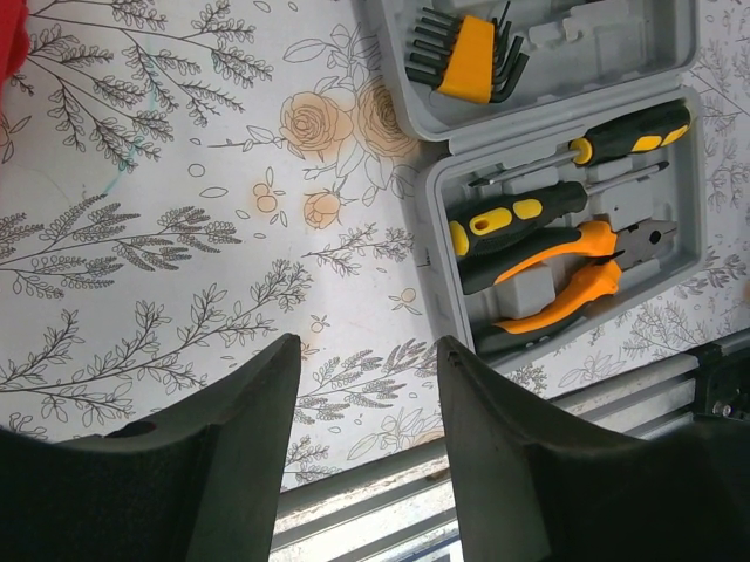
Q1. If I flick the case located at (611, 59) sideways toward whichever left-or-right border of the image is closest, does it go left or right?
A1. right

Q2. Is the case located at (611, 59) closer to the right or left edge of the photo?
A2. right

